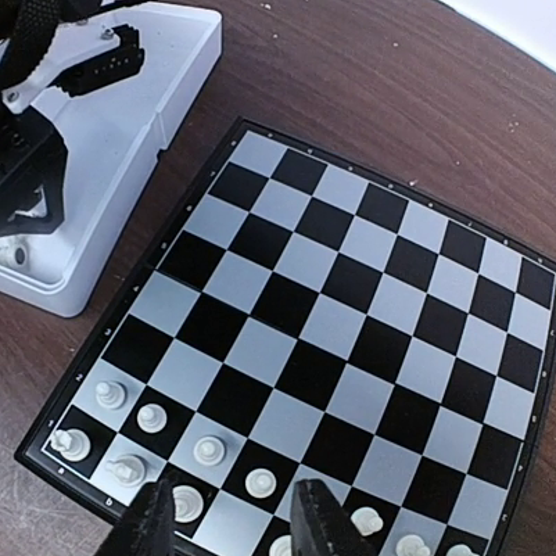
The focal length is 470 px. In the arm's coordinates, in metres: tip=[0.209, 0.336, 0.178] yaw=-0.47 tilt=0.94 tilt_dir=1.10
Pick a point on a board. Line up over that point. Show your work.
Board: pixel (319, 318)
Where the gripper would land: (234, 500)
Error right in the image: about 0.051 m
Error up in the image: about 0.102 m
Image right, in the arm's axes = (cos(yaw), sin(yaw)) = (cos(-0.47), sin(-0.47)) = (0.892, -0.453)
Image up, in the arm's axes = (-sin(yaw), cos(yaw)) = (0.453, 0.892)
Move = error right * image right + error up * image up = 0.051 * (0.892, -0.453) + 0.102 * (0.453, 0.892) = (0.092, 0.068) m
New position = tip + move = (0.209, 0.336) + (0.092, 0.068) = (0.301, 0.404) m
Length of the move = sqrt(0.092^2 + 0.068^2) = 0.114 m
Lined up already (within 0.02 m)? 0.114 >= 0.02, so no
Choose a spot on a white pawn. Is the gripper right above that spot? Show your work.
White pawn: pixel (411, 549)
Where the gripper would land: (234, 500)
Error right in the image: about 0.095 m
Error up in the image: about -0.036 m
Image right, in the arm's axes = (cos(yaw), sin(yaw)) = (cos(-0.47), sin(-0.47)) = (0.892, -0.453)
Image up, in the arm's axes = (-sin(yaw), cos(yaw)) = (0.453, 0.892)
Move = error right * image right + error up * image up = 0.095 * (0.892, -0.453) + (-0.036) * (0.453, 0.892) = (0.068, -0.075) m
New position = tip + move = (0.209, 0.336) + (0.068, -0.075) = (0.277, 0.261) m
Length of the move = sqrt(0.068^2 + (-0.075)^2) = 0.101 m
Lined up (within 0.02 m)? 0.101 >= 0.02, so no
